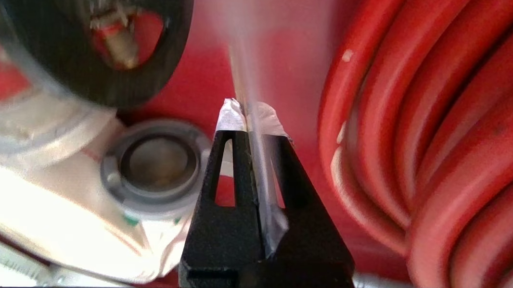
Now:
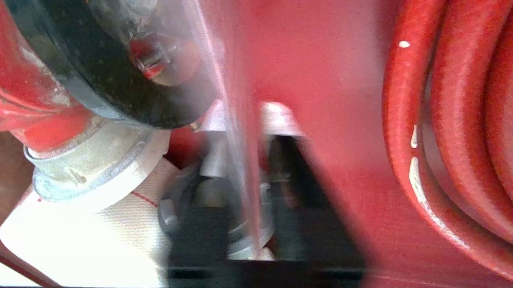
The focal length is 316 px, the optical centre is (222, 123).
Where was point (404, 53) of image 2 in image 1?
[346, 63]
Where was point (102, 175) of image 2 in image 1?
[46, 132]
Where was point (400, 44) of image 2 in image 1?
[343, 56]
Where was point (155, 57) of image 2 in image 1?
[112, 18]
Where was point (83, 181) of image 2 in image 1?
[26, 136]
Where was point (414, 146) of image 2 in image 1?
[339, 141]
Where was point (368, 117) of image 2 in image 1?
[308, 103]
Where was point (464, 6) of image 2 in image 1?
[399, 36]
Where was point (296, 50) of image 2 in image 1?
[253, 33]
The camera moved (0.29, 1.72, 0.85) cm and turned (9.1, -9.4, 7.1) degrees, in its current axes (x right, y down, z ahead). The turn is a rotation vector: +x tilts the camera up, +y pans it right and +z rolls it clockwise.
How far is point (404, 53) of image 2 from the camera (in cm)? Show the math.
In image 1: (346, 63)
Lens distortion: small
Without the rotation = (346, 63) rotated by (-9.1, 9.4, -7.1) degrees = (401, 92)
Disparity in y = 92 - 53 = 39 px
Pixels from centre = 92 - 123 = -31 px
Depth = (focal length × move down - pixels from centre × move ahead) / disparity = (316 × 1.72 - (-31) × 0.85) / 39 = (543.52 - (-26.35)) / 39 = 569.87 / 39 = 14.6 cm
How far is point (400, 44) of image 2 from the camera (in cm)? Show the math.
In image 1: (343, 56)
Lens distortion: small
Without the rotation = (343, 56) rotated by (-9.1, 9.4, -7.1) degrees = (396, 86)
Disparity in y = 86 - 44 = 42 px
Pixels from centre = 86 - 123 = -37 px
Depth = (focal length × move down - pixels from centre × move ahead) / disparity = (316 × 1.72 - (-37) × 0.85) / 42 = (543.52 - (-31.45)) / 42 = 574.97 / 42 = 13.7 cm
